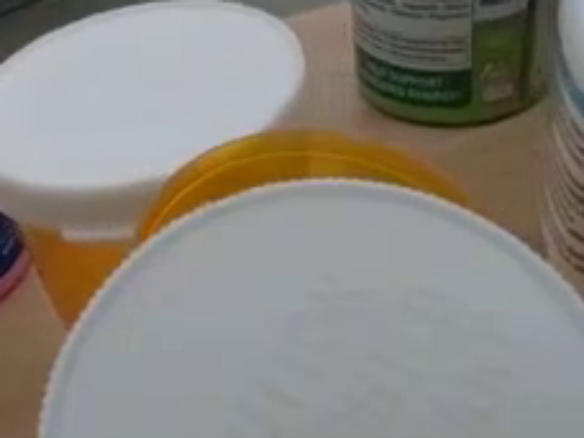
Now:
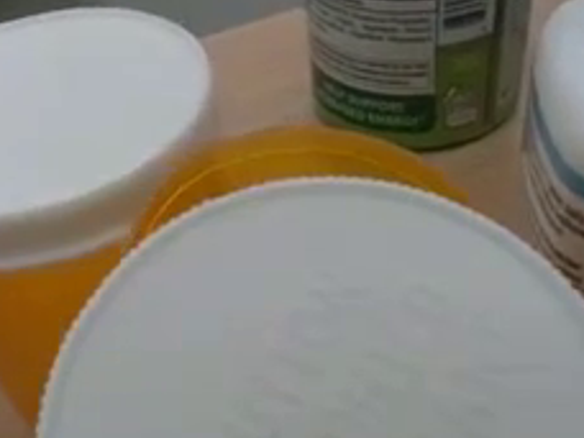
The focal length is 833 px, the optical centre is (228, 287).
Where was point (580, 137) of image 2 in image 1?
out of view
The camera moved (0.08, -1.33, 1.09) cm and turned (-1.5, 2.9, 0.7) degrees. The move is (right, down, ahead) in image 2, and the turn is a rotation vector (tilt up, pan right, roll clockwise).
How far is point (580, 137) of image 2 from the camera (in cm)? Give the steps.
Same point in image 1: out of view, so can't triangulate
Estimated depth ≈ 9.5 cm
